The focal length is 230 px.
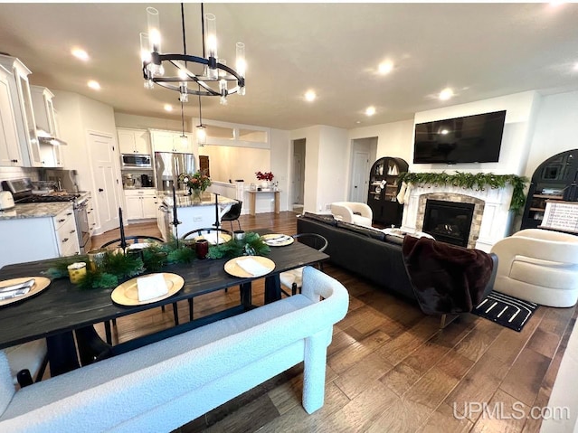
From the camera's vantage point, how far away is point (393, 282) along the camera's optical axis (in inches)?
96.0

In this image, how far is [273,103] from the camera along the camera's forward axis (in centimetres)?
471

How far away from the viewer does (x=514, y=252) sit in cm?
256

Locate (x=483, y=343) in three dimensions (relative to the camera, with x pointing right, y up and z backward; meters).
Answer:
(1.66, -1.09, -1.96)

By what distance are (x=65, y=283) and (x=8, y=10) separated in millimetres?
2559

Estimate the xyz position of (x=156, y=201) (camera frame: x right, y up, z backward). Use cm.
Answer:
(-335, 39, -576)

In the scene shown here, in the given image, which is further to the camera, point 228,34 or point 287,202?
point 287,202

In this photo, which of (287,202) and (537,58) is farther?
(287,202)

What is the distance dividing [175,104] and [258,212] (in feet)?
12.5

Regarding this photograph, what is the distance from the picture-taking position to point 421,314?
2347 mm

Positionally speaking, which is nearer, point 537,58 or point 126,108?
point 537,58

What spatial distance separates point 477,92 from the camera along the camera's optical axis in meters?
3.81

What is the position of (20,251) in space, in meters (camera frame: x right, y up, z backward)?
(-2.76, -0.36, -2.34)

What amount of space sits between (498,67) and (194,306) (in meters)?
4.67

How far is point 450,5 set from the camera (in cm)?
187

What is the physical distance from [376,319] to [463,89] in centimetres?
392

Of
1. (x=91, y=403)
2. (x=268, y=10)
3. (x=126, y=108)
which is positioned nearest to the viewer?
(x=91, y=403)

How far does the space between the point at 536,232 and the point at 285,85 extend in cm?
401

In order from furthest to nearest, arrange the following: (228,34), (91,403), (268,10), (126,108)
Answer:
(126,108)
(228,34)
(268,10)
(91,403)

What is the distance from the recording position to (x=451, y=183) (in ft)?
15.2

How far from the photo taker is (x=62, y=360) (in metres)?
1.19

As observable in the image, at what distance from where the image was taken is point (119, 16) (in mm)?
2078

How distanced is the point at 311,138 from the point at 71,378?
277 inches
